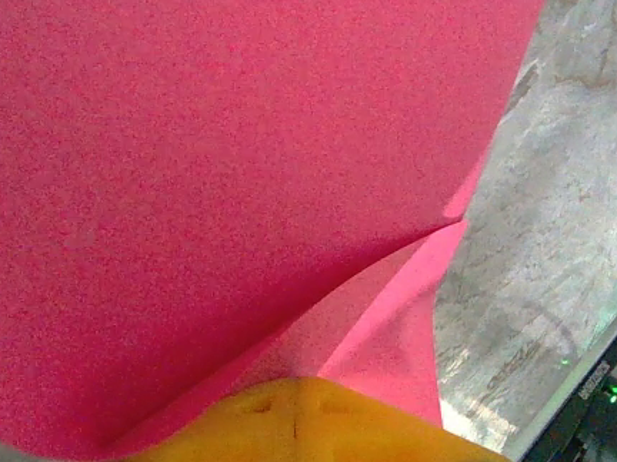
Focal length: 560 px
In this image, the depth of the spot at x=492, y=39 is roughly nine centimetres.
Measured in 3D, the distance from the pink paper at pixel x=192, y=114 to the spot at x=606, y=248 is twenty-four centimetres.
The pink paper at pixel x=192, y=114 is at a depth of five centimetres.
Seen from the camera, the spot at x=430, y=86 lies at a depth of eight centimetres.
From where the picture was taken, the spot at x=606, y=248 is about twenty-five centimetres away.
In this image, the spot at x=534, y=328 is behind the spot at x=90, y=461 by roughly fifteen centimetres.
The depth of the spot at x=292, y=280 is eight centimetres.
